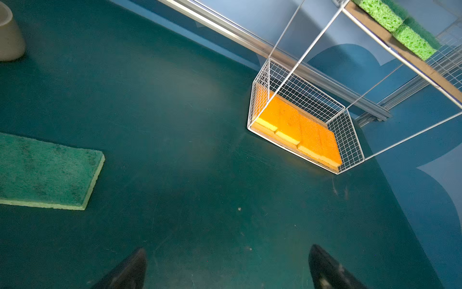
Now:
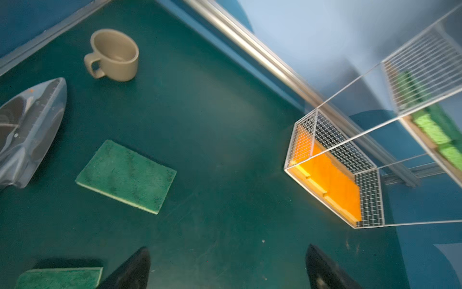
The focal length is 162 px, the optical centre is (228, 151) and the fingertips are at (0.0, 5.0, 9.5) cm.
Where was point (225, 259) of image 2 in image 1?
[194, 241]
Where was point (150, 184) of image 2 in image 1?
[62, 173]
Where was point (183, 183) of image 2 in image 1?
[120, 166]
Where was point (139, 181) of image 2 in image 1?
[43, 173]
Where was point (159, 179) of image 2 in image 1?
[75, 164]
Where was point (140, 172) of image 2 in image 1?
[44, 162]
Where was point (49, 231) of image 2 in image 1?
out of view
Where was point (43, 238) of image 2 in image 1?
out of view
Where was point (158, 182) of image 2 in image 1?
[75, 168]
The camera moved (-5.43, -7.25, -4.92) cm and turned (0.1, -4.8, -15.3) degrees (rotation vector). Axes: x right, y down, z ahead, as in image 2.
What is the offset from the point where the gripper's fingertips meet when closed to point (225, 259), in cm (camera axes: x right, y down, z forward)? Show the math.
In image 1: (194, 241)
Lens distortion: small
With the camera's turn undone = (194, 241) rotated by (-0.1, 4.8, 15.3) degrees = (186, 229)
Disparity in x = 186 - 225 = -39 px
Pixels from centre = 186 - 228 = -42 px
Depth = (focal length * move right - pixels from centre * move ahead) / disparity = (162 * (-5.43) - (-42) * (-4.92)) / (-39) = (-879.66 - 206.64) / (-39) = -1086.3 / (-39) = 27.9 cm
Right of the camera ~ -0.5 cm
Down from the camera ~ 17.4 cm
Offset = (right, down, depth) - fingertips = (-0.5, 17.4, 27.9) - (0.0, 5.0, 9.5) = (-0.5, 12.4, 18.4) cm
Would closing now pinch that exact spot? no
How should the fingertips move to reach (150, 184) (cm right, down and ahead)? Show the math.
In image 1: (62, 173)
Lens distortion: small
With the camera's turn undone = (62, 173) rotated by (-0.1, 4.8, 15.3) degrees = (88, 132)
Disparity in x = 88 - 150 = -62 px
Pixels from centre = 88 - 228 = -140 px
Depth = (focal length * move right - pixels from centre * move ahead) / disparity = (162 * (-5.43) - (-140) * (-4.92)) / (-62) = (-879.66 - 688.8) / (-62) = -1568.46 / (-62) = 25.3 cm
Right of the camera ~ -12.2 cm
Down from the camera ~ 4.8 cm
Offset = (right, down, depth) - fingertips = (-12.2, 4.8, 25.3) - (0.0, 5.0, 9.5) = (-12.2, -0.2, 15.8) cm
Would closing now pinch that exact spot? no
